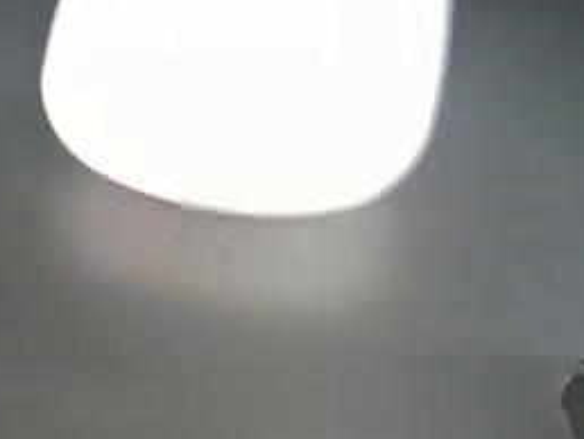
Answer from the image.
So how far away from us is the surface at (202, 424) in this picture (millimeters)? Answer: It's about 99 millimeters away.
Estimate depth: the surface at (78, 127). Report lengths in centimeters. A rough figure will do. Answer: Its depth is about 12 centimeters.
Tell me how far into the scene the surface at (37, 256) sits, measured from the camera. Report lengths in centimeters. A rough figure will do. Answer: That's 11 centimeters.
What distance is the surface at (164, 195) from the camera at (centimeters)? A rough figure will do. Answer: The surface at (164, 195) sits about 12 centimeters away.
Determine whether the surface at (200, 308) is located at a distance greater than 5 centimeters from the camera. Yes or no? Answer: yes
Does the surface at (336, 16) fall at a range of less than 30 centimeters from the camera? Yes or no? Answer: yes
